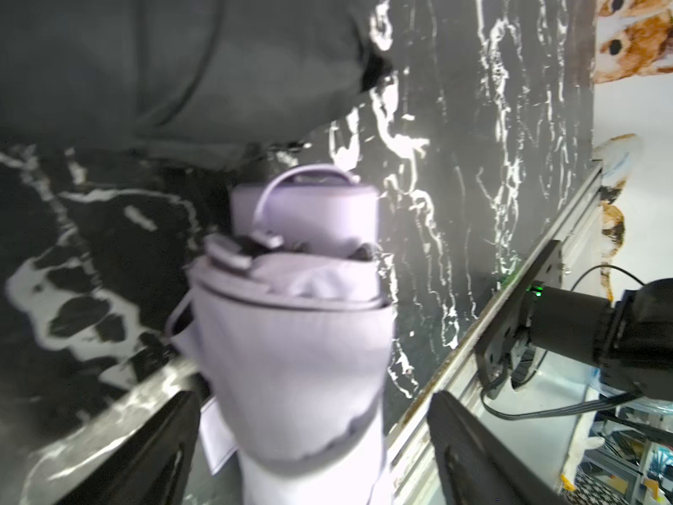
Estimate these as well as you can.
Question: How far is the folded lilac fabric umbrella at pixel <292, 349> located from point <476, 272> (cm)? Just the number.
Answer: 22.9

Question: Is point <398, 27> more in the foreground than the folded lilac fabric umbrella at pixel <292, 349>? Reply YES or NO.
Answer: NO.

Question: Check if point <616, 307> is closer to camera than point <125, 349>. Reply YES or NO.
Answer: NO.

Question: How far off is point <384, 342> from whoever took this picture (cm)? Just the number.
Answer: 8.9

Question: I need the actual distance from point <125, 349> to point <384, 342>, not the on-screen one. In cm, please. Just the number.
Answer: 9.1

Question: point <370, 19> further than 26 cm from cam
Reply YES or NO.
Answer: NO.

